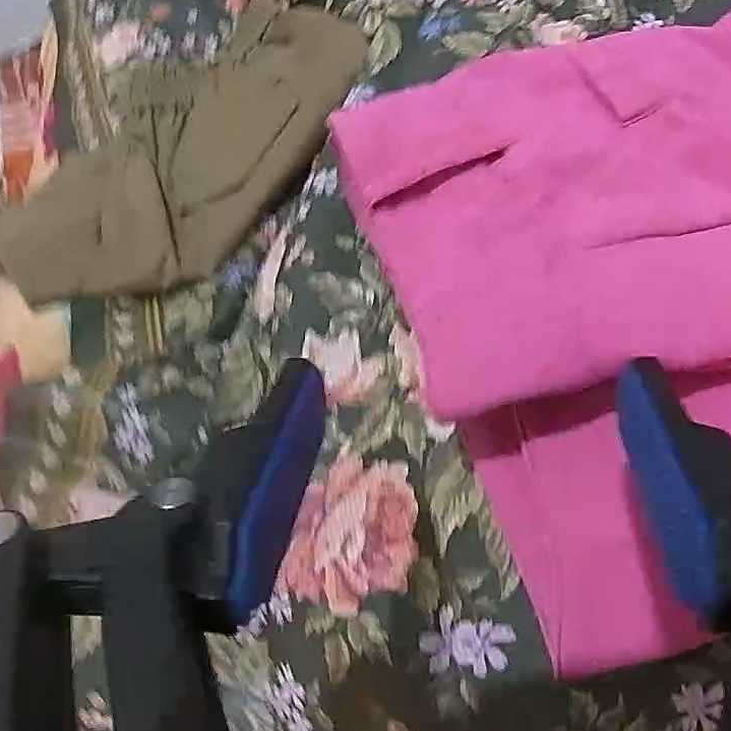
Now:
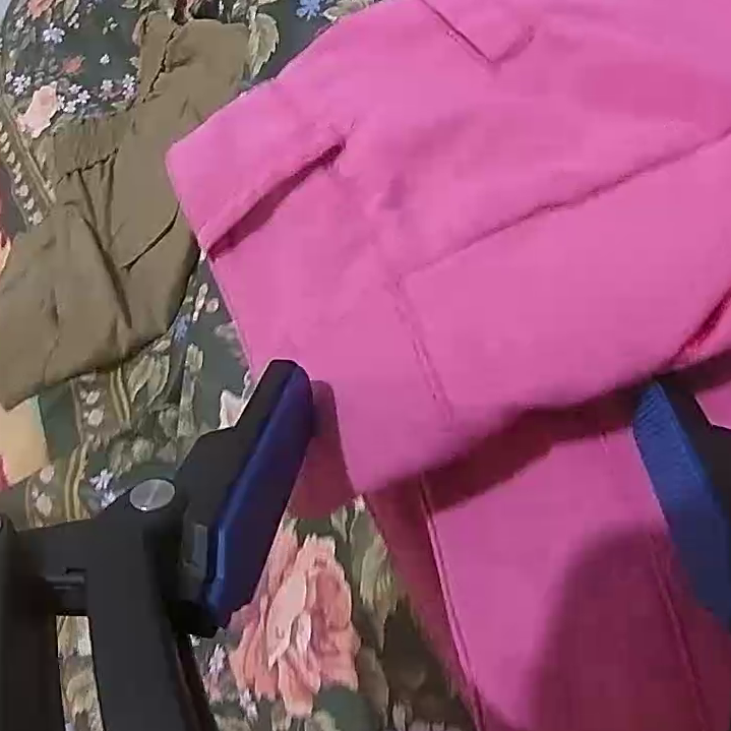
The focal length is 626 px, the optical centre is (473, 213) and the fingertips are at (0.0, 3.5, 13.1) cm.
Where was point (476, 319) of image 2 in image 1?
[601, 300]
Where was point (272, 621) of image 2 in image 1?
[324, 534]
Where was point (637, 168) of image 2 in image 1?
[721, 222]
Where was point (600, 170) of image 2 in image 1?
[695, 217]
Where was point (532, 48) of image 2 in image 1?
[653, 117]
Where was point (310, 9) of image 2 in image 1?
[431, 32]
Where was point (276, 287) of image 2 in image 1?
[435, 244]
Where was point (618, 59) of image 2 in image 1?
[715, 141]
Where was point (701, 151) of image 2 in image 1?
out of view
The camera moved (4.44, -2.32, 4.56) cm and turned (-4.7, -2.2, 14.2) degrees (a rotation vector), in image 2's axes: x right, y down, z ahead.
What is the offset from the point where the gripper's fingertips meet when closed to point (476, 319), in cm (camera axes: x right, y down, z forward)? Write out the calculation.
Same point in image 1: (601, 300)
Lens distortion: small
Corrected for the turn = (601, 300) rotated by (4.7, 2.2, -14.2) degrees = (636, 212)
Shift in x = 636 - 476 = 160 px
Pixels from centre = 636 - 473 = 163 px
Depth = (focal length · move right - pixels from centre · move ahead) / shift = (626 · 4.44 - 163 · 4.56) / 160 = (2779.44 - 743.28) / 160 = 2036.16 / 160 = 12.7 cm
Right of the camera = (x - centre x) · depth / focal length = (476 - 473) · 12.7 / 626 = 0.1 cm
Down from the camera = (y - centre y) · depth / focal length = (319 - 213) · 12.7 / 626 = 2.2 cm
From the fingertips = (right, down, depth) - fingertips = (0.1, 2.2, 12.7) - (0.0, 3.5, 13.1) = (0.1, -1.3, -0.4) cm
Between the fingers? maybe
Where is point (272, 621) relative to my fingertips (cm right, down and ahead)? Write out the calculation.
Same point in image 1: (324, 534)
Lens distortion: too large to triangulate
Estimated depth ≈ 15.4 cm
Right of the camera ≈ -6.1 cm
Down from the camera ≈ 12.4 cm
From the fingertips = (right, down, depth) - fingertips = (-6.1, 12.4, 15.4) - (0.0, 3.5, 13.1) = (-6.1, 8.9, 2.3) cm
Between the fingers? no
